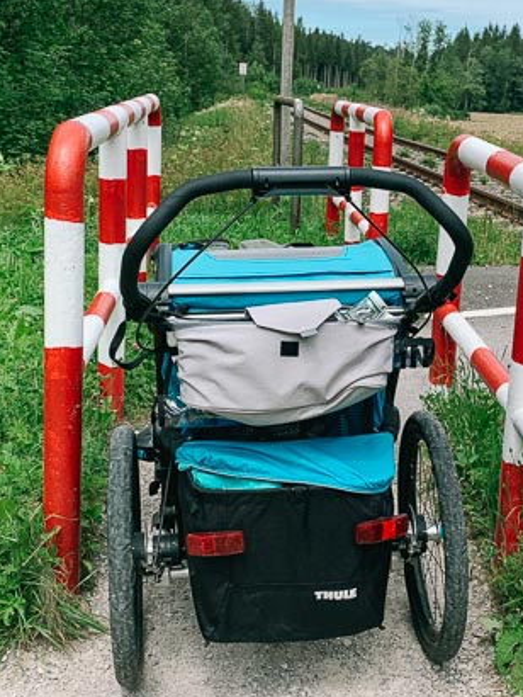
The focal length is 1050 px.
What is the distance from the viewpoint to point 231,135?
23148mm

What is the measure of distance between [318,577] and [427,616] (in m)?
0.47

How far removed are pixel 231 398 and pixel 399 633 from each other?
974 millimetres

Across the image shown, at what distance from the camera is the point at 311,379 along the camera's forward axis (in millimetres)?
2456

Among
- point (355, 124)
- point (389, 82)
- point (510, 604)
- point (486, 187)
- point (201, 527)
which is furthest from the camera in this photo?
point (389, 82)

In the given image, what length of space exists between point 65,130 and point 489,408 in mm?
1878

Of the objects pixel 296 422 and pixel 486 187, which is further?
pixel 486 187

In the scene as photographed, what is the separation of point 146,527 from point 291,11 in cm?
671

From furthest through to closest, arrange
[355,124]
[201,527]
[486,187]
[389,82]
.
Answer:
[389,82] → [486,187] → [355,124] → [201,527]

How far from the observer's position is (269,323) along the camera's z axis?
7.88 feet

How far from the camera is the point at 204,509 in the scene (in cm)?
249

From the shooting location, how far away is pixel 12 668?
2.82 meters

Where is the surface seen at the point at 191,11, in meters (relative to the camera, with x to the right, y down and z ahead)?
(-4.59, -22.07, 68.11)

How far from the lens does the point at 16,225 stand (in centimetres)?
791

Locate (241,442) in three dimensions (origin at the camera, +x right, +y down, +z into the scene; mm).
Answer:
(-47, 232, 2609)

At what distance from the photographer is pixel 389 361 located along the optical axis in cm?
255

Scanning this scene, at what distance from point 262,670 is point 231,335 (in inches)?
38.0

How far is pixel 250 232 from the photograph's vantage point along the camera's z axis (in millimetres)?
7801

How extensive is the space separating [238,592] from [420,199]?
1043mm

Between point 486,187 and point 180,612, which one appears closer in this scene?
point 180,612

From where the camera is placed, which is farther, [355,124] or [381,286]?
[355,124]

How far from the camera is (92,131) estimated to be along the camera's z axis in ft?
11.0

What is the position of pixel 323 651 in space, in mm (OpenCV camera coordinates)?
(172, 829, 2892)
